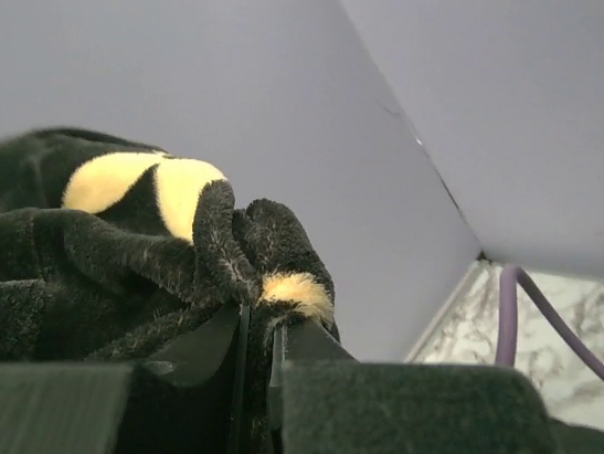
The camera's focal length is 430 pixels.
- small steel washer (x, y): Can't see any small steel washer.
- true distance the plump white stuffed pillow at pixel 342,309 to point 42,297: Can't see any plump white stuffed pillow.
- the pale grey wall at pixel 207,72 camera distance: 67.8cm.
